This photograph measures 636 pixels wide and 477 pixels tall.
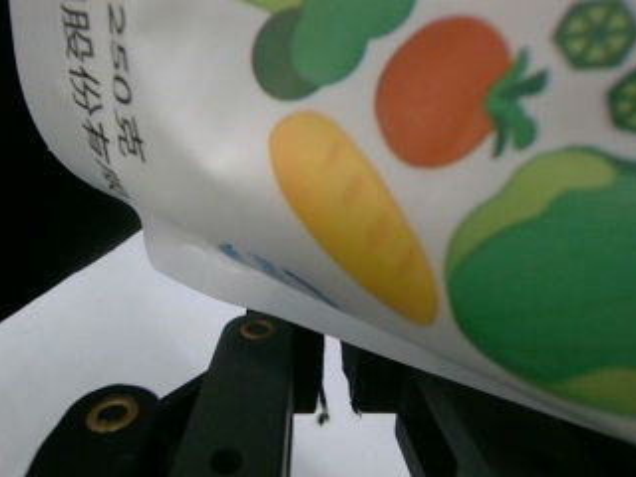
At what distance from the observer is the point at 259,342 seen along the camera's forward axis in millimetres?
76

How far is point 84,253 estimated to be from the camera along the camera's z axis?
37.3 cm

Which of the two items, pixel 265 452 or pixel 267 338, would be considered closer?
pixel 265 452

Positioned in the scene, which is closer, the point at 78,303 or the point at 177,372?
the point at 177,372

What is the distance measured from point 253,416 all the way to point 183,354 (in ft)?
0.652

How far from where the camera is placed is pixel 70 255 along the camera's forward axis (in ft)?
1.218

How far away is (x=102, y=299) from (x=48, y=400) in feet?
0.271

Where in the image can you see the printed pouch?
(466,150)

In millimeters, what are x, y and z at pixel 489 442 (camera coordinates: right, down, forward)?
(22, 26, 57)

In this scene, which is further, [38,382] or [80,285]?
[80,285]

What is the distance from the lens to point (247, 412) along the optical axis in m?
0.060

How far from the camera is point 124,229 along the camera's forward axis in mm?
392

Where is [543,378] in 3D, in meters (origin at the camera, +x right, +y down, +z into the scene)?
(0.025, 0.016, 0.050)

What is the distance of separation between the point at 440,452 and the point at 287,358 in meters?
0.027

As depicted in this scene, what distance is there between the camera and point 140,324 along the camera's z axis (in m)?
0.272

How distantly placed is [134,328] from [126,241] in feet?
0.395

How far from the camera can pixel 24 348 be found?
0.284m

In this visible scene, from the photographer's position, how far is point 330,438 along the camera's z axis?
7.17 inches
